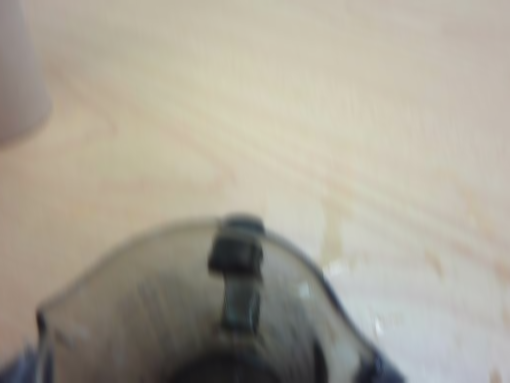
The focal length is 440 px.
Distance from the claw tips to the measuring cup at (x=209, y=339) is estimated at 0.044 m.
